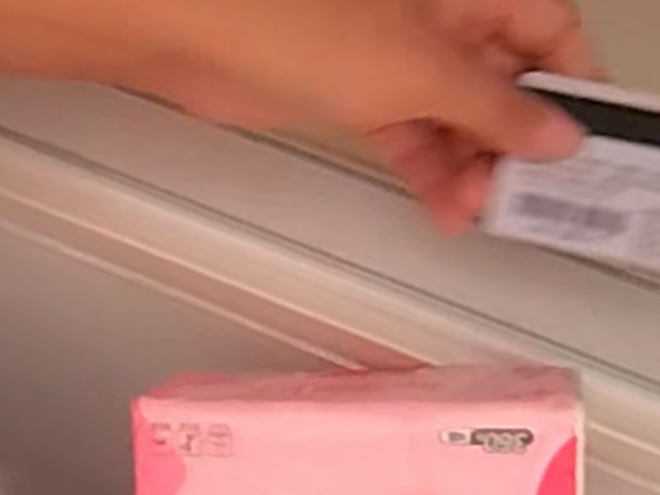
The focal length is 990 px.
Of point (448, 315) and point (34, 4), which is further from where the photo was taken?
point (448, 315)

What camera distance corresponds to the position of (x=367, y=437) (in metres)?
0.306

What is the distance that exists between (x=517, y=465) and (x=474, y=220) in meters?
0.085

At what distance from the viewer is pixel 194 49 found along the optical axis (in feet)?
0.959

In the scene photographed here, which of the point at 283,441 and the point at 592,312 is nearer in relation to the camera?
the point at 283,441

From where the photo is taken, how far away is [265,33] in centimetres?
29.1

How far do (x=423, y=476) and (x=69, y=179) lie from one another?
178 millimetres

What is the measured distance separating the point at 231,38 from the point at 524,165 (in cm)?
10.8

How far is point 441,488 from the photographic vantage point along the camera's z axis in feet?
0.982

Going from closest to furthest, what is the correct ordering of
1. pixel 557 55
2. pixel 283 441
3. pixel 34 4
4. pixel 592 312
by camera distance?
pixel 34 4
pixel 283 441
pixel 557 55
pixel 592 312

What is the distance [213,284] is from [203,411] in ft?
0.219

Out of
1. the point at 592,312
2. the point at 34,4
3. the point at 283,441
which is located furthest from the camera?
the point at 592,312

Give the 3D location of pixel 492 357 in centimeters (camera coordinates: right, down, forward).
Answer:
(5.8, 4.0, 36.5)

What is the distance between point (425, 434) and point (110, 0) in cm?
15.7

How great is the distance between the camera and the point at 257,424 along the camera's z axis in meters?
0.312

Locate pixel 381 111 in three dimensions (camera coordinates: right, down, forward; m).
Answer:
(0.015, -0.040, 0.306)

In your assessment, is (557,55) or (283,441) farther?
(557,55)

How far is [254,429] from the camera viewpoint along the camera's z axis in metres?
0.312

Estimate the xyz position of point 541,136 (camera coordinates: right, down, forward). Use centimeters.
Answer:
(6.6, -3.5, 33.3)

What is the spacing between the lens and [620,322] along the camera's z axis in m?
0.384

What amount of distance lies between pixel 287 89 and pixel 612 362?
16.3 cm

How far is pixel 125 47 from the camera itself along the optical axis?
0.294 metres

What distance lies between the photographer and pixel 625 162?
13.35 inches
